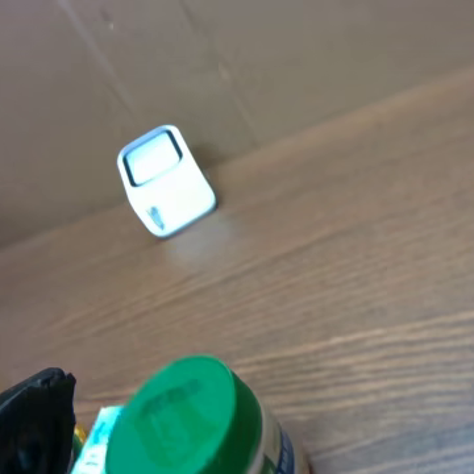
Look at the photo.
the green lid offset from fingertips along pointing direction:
5.5 centimeters
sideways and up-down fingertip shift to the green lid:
4.7 centimeters left, 7.7 centimeters down
